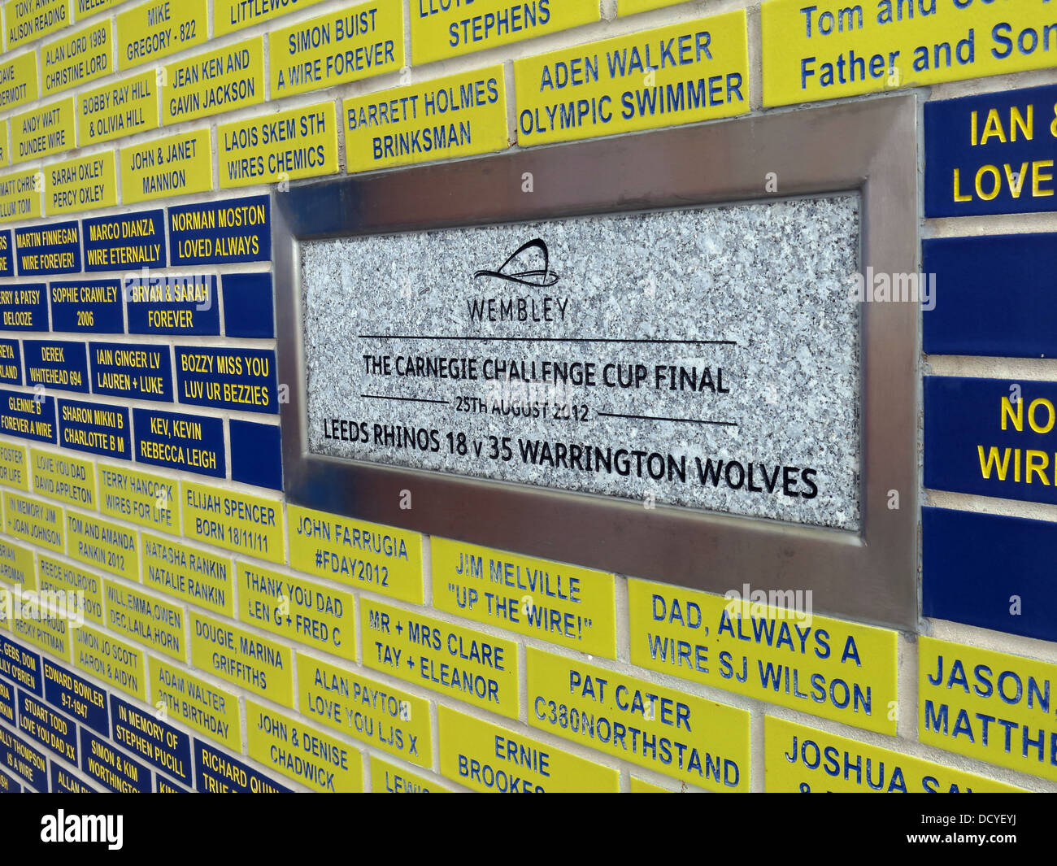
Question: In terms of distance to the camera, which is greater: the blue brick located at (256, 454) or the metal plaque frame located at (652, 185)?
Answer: blue brick

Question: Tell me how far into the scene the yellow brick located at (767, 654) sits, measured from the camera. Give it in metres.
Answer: 1.029

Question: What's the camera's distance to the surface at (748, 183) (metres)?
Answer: 1.010

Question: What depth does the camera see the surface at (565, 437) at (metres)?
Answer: 1.132

